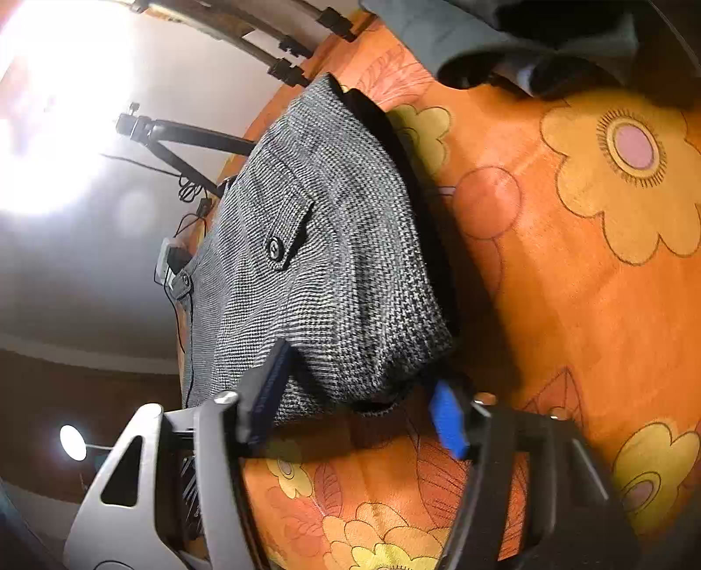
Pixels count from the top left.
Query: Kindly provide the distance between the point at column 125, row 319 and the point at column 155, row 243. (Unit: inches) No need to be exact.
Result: 24in
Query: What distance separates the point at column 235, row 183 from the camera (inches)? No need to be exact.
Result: I'd estimate 9in.
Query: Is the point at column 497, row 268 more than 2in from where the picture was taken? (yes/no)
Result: Yes
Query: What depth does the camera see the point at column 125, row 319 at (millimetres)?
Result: 842mm.
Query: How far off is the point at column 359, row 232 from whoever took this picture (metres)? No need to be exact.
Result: It's about 0.11m away.
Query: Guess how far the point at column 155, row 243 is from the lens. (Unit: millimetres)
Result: Roughly 548mm.
